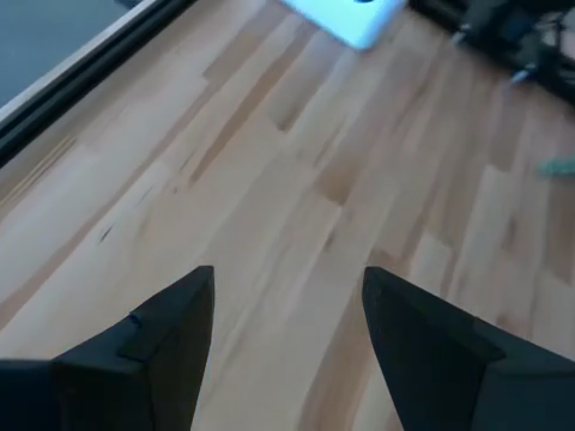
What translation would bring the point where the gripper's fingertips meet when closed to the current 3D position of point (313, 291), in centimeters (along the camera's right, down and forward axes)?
(2.1, 4.9, 24.6)

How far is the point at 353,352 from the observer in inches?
13.47

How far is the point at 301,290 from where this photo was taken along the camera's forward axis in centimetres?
35.2

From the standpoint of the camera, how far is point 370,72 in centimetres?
50.9

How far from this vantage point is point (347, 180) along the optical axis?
0.42m

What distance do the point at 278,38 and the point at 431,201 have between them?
0.892ft

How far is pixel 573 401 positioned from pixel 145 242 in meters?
0.32

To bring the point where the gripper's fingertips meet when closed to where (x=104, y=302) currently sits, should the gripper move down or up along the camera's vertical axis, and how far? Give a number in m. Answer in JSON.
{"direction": "down", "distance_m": 0.049}

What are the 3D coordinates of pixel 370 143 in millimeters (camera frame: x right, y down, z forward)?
(95, -83, 456)

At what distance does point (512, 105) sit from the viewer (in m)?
0.57

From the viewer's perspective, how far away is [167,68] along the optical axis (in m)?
0.41

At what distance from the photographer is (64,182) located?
0.33m

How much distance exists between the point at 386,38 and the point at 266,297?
0.41 meters

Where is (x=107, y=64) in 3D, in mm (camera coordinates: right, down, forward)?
(-184, -154, 382)

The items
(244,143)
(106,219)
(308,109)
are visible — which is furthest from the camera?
(308,109)

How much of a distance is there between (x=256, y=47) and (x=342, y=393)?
1.276 ft

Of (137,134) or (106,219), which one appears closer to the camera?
(106,219)

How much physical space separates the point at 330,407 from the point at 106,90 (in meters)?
0.36

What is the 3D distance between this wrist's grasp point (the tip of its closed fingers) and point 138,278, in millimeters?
241

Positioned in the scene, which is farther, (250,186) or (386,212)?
(386,212)

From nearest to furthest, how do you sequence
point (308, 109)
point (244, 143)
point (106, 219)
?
1. point (106, 219)
2. point (244, 143)
3. point (308, 109)

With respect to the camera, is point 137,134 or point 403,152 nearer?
point 137,134

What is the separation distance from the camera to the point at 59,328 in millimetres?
279

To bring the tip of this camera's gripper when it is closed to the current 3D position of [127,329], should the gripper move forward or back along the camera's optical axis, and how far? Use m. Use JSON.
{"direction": "back", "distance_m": 0.043}

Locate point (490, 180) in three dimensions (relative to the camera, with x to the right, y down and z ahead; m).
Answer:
(0.245, -0.043, 0.487)

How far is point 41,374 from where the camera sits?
0.110 feet

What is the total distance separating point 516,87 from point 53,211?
62.6 cm
